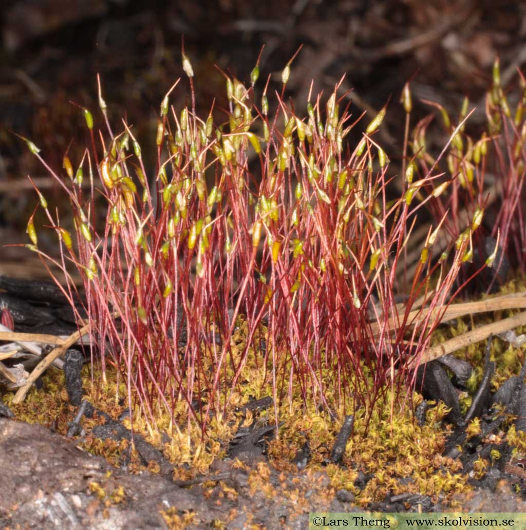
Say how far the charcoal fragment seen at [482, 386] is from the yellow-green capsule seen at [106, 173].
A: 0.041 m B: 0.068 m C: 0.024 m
A
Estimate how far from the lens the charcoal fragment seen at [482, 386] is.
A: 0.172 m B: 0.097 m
B
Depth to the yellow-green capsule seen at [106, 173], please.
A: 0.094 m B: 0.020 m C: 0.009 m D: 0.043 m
A
